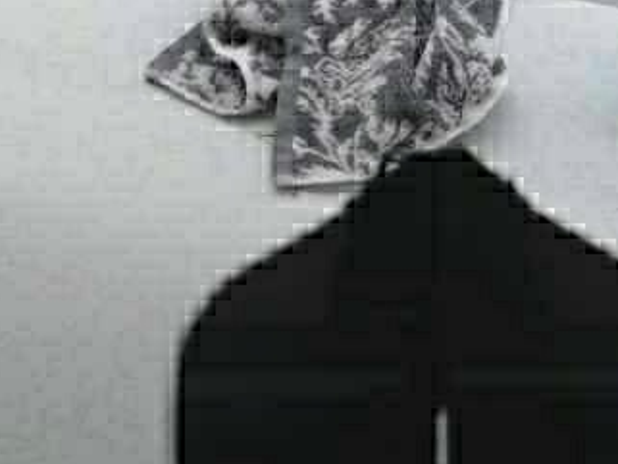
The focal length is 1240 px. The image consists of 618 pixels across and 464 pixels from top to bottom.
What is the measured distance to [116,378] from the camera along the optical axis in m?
0.688

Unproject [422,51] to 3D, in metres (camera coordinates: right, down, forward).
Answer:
(0.069, -0.111, 0.755)

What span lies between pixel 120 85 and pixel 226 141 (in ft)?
0.299

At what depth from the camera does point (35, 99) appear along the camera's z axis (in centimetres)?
82.8

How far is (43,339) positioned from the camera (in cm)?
71.0

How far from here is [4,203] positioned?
0.775 metres

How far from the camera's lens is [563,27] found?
80.5cm

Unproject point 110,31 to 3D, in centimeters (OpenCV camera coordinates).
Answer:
(-13.4, -13.7, 85.8)

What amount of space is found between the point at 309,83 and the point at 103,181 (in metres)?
0.138

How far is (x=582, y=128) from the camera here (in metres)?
0.751

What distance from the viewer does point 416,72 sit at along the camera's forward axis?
2.450ft

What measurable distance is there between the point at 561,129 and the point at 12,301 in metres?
0.336

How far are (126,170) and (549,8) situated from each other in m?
0.298

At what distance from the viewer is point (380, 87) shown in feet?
2.473

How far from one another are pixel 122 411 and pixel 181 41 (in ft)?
0.883

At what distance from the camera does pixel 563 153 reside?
74.1 centimetres

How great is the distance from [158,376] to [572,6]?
36.8 centimetres

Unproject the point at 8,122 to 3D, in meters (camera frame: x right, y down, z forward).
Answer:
(-0.190, -0.071, 0.817)
